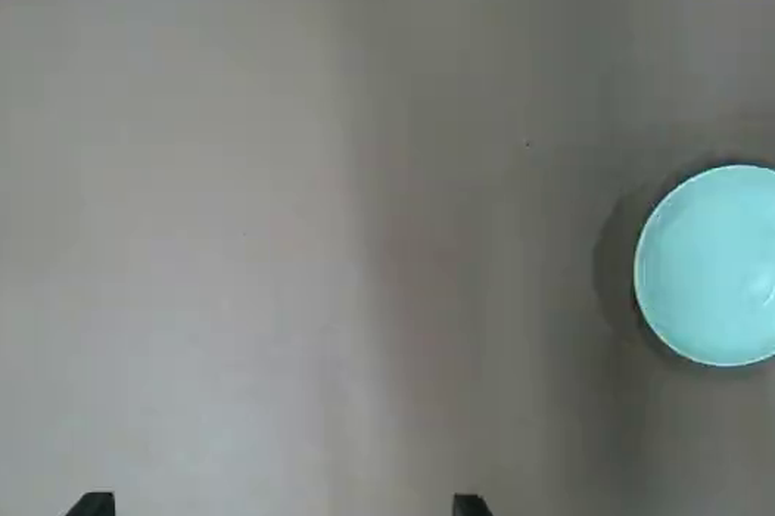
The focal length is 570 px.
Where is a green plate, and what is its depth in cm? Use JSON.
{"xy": [715, 264], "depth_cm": 57.5}
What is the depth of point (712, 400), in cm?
60.0
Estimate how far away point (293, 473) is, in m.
0.61
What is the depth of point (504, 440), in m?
0.60
